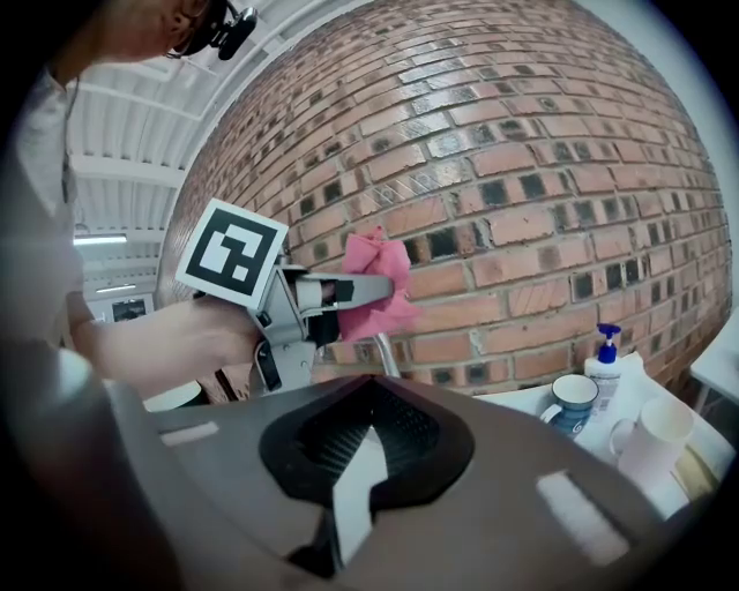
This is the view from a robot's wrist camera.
sensor-to-point at <458, 276> distance (inches): 10.8
point-to-point distance the point at <472, 312>–the point at <458, 276> (inches): 2.6
measured depth of the point at <358, 276> (inches): 6.5
the point at <439, 179> z distance from camera (inches): 10.5
depth of the point at <476, 378> (inches): 10.9
camera range to the point at <441, 346> (inches): 11.8
dist the point at <418, 281> to the point at <441, 346> (inches): 5.0
measured depth of the point at <418, 281> (inches): 12.0
